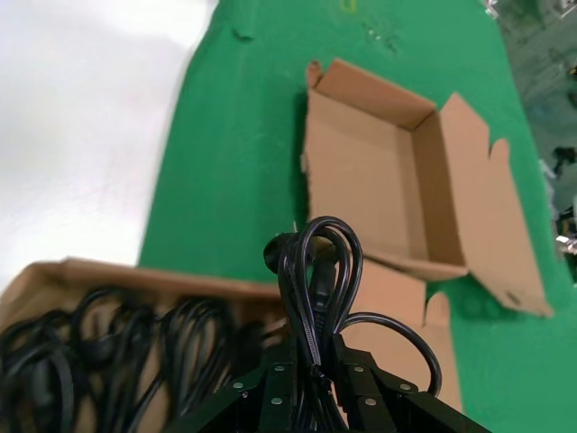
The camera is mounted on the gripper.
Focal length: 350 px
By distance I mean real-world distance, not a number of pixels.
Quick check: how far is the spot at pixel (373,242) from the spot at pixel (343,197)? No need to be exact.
7 cm.
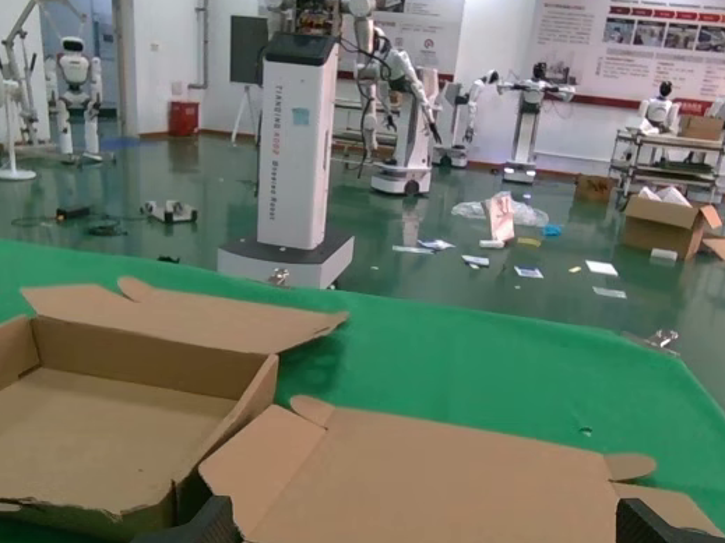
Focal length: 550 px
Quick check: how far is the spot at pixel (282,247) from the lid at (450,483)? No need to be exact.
236 cm.
